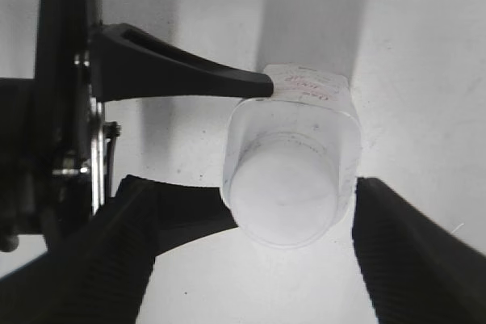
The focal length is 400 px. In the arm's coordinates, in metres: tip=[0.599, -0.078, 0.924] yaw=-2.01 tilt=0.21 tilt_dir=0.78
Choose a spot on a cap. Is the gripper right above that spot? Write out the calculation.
Cap: pixel (282, 184)
Going straight down, the gripper lands at: (263, 186)
Offset right in the image ≈ 0.006 m
Offset up in the image ≈ 0.001 m
Image right, in the arm's axes = (cos(yaw), sin(yaw)) = (cos(-2.01), sin(-2.01)) = (-0.425, -0.905)
Image up, in the arm's axes = (-sin(yaw), cos(yaw)) = (0.905, -0.425)
Move = offset right × image right + offset up × image up = 0.006 × (-0.425, -0.905) + 0.001 × (0.905, -0.425) = (-0.002, -0.006) m
Goal = tip + move = (0.599, -0.078) + (-0.002, -0.006) = (0.597, -0.084) m
Distance to move = √((-0.002)² + (-0.006)²) = 0.006 m
Lined up (within 0.02 m)? 0.006 < 0.02, so yes
